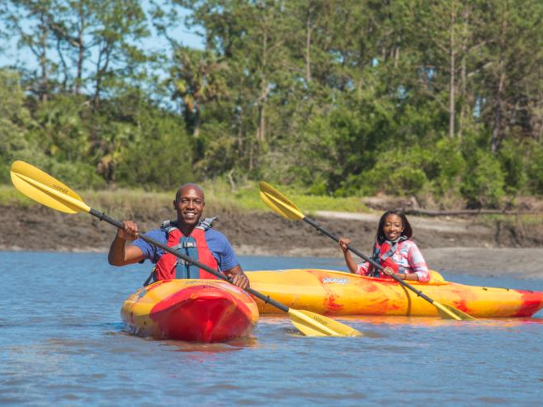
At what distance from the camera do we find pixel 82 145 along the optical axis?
6072 centimetres

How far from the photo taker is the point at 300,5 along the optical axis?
72.1 meters

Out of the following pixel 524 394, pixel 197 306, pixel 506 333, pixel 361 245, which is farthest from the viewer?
pixel 361 245

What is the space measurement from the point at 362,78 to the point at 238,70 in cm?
608

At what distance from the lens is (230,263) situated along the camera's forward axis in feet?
42.0

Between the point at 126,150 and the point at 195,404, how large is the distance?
5006 centimetres

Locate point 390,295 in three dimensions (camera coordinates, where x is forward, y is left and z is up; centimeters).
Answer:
(1705, -115, -89)

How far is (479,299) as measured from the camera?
17.8m

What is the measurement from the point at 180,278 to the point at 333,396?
11.8ft

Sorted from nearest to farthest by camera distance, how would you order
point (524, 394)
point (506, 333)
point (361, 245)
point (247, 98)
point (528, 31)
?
point (524, 394)
point (506, 333)
point (361, 245)
point (528, 31)
point (247, 98)

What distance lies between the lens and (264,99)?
6819 cm

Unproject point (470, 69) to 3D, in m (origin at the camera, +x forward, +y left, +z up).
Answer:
(62.99, -7.13, 4.79)

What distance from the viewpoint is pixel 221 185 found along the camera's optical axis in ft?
173

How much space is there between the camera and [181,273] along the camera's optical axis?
41.4ft

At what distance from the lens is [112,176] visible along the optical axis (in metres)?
59.8

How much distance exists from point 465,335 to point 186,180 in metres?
43.1

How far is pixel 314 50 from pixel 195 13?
5.32m

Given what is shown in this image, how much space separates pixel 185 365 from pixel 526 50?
4880 cm

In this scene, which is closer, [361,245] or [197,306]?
[197,306]

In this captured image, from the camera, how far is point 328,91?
69.4m

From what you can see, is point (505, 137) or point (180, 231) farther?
point (505, 137)

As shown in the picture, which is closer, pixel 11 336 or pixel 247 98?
pixel 11 336

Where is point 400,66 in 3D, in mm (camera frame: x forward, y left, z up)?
(62871, -4619, 4895)
